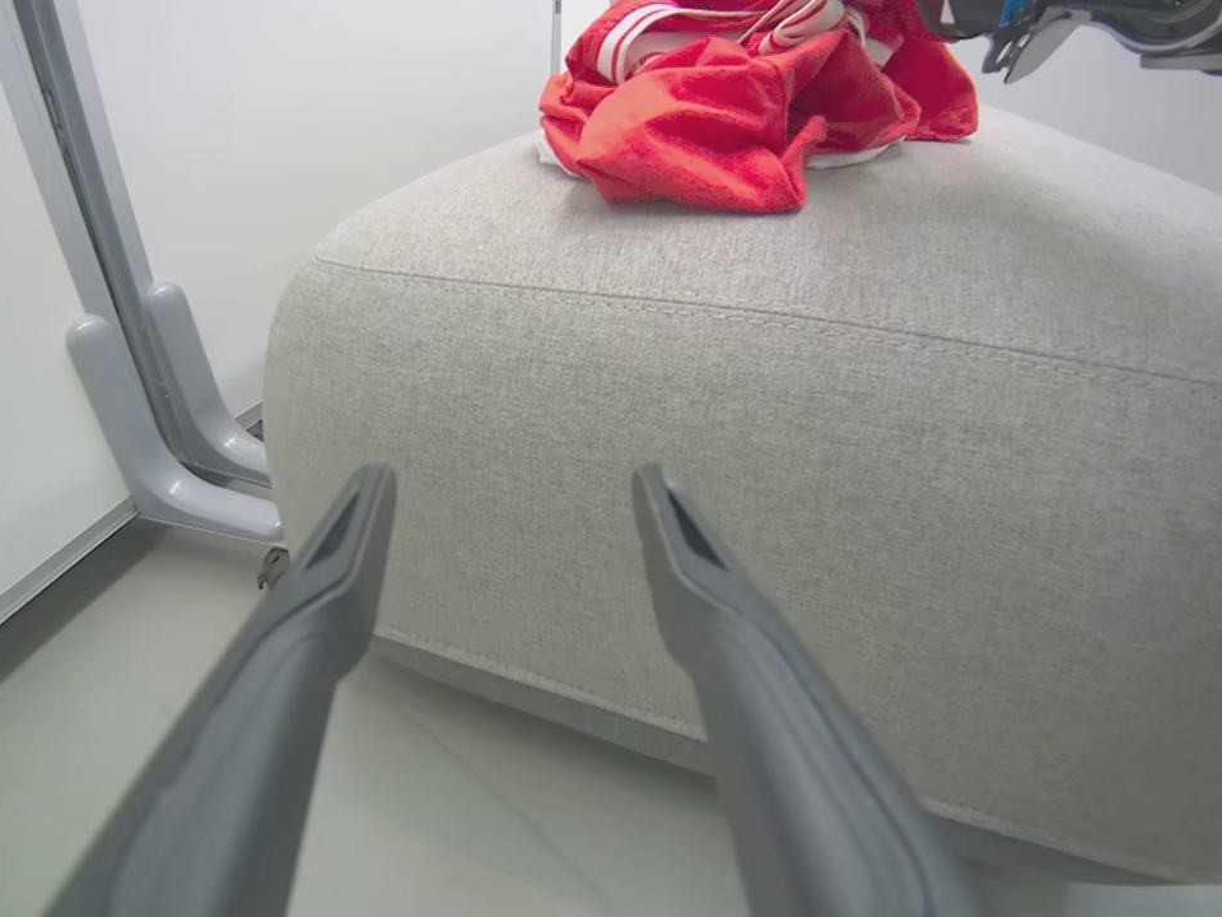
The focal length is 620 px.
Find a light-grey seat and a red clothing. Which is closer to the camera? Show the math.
Light-grey seat: at (975, 377), depth ≈ 20.9 cm
Red clothing: at (710, 91), depth ≈ 26.5 cm
Comparison: 20.9 < 26.5
Answer: light-grey seat
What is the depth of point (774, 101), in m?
0.265
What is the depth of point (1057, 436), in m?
0.201
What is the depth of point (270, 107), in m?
0.611
